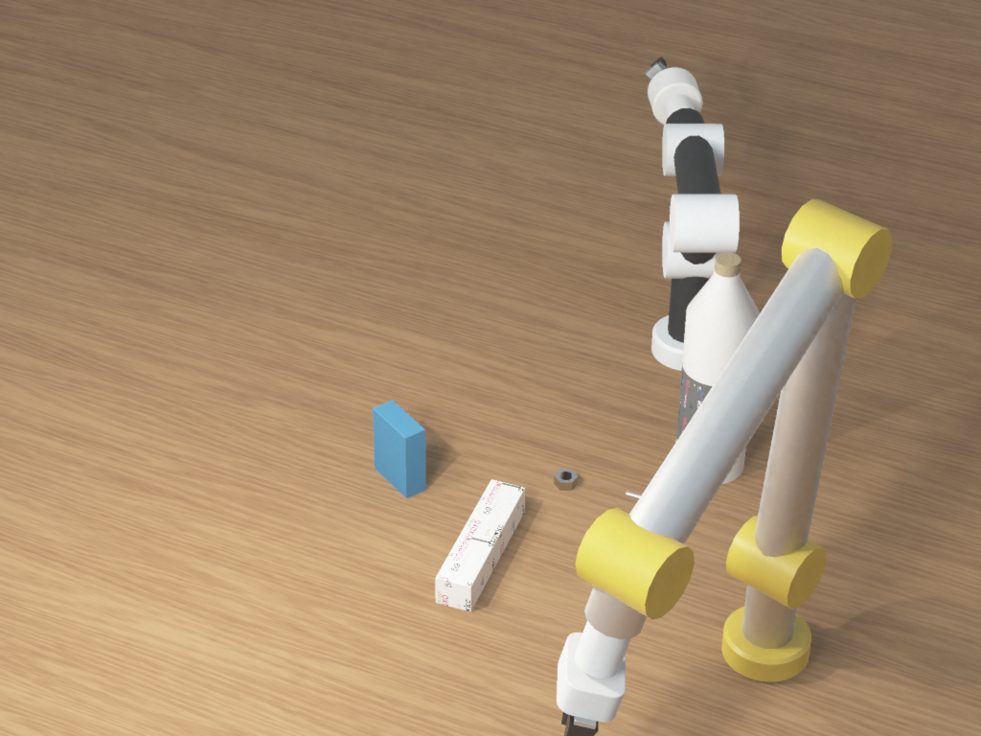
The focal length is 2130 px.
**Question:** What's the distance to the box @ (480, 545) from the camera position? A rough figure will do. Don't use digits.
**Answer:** Two hundred fifty-one centimetres

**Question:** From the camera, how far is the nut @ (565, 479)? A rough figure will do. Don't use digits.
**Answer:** Two hundred sixty-seven centimetres

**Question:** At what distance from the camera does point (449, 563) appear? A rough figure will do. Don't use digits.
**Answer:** Two hundred forty-eight centimetres

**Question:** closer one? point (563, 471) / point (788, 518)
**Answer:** Point (788, 518)

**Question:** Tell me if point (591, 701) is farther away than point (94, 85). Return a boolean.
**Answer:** False

